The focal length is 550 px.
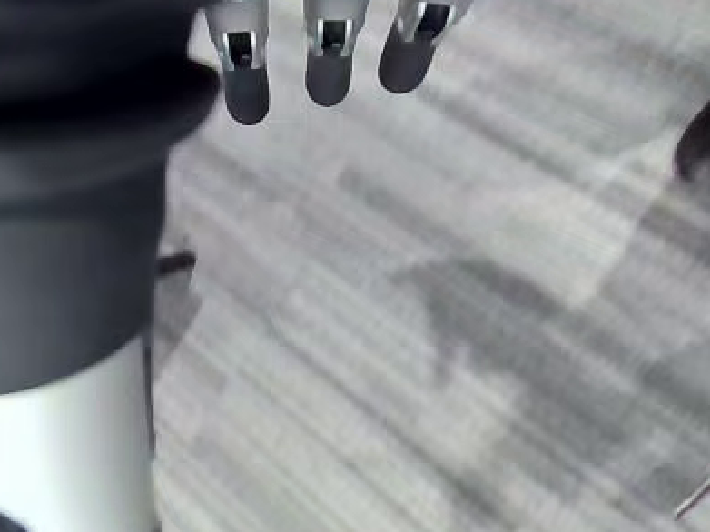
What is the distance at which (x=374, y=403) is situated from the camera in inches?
26.70

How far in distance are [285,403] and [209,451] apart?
141 millimetres

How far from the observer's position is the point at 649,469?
0.605m

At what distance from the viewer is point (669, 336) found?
583 mm

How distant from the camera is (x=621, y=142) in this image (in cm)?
56.6

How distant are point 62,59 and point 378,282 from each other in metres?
0.606

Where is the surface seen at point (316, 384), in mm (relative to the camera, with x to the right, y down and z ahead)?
(-49, 146, 697)

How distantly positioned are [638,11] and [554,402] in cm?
38.6

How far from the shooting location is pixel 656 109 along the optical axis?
55.5cm

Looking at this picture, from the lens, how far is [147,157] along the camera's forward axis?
59 millimetres

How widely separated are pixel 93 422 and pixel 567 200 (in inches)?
22.56

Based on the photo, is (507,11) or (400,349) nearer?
(507,11)

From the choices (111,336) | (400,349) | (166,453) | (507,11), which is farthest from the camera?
(166,453)

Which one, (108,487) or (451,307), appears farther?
(451,307)

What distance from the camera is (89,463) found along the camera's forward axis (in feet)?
0.246

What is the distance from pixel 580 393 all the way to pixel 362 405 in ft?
0.755

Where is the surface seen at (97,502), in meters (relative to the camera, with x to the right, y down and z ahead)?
(-0.038, 0.035, 0.078)

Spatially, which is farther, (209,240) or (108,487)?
(209,240)

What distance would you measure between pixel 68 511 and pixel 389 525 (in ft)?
2.249

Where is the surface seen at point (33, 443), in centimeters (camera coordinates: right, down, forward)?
(-4.2, 2.4, 6.8)

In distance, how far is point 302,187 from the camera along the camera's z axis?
65.7 centimetres

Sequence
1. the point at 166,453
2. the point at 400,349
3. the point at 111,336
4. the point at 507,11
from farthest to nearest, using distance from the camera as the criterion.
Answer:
1. the point at 166,453
2. the point at 400,349
3. the point at 507,11
4. the point at 111,336

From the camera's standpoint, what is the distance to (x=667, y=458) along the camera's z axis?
1.965ft
